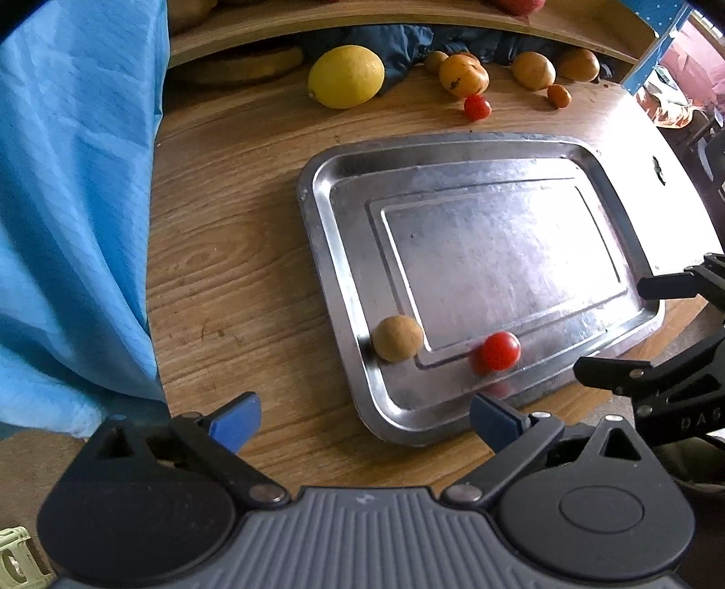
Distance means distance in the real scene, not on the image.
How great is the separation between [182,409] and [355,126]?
23.6 cm

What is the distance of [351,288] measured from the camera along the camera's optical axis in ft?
0.639

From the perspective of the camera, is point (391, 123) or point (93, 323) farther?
point (391, 123)

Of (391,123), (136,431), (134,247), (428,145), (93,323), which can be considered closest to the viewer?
(136,431)

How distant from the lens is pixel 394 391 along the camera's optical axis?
17.8 cm

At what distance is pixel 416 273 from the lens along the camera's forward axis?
0.204 meters

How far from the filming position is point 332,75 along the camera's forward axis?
0.204m

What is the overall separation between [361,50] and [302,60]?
0.256 feet

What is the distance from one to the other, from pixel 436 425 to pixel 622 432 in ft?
0.356

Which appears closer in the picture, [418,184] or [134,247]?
[134,247]

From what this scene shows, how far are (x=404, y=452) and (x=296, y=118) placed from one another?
0.254m

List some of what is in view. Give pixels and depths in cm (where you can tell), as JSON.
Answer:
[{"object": "red cherry tomato", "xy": [500, 350], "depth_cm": 17.8}, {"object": "blue cloth", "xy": [73, 204]}, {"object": "lemon", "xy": [346, 76], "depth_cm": 20.5}, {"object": "small brown round fruit", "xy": [398, 339], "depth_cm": 16.7}, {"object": "steel tray", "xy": [498, 153], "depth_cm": 23.7}, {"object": "curved wooden shelf", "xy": [362, 17]}]

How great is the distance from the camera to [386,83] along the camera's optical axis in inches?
9.88

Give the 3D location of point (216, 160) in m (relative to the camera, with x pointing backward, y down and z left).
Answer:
(-0.218, -0.115, 0.114)

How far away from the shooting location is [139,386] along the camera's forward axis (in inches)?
6.82

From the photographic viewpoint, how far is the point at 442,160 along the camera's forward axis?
9.08 inches

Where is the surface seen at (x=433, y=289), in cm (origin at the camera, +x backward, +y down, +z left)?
(-20.2, -1.4, -4.1)

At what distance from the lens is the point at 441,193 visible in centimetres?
22.3
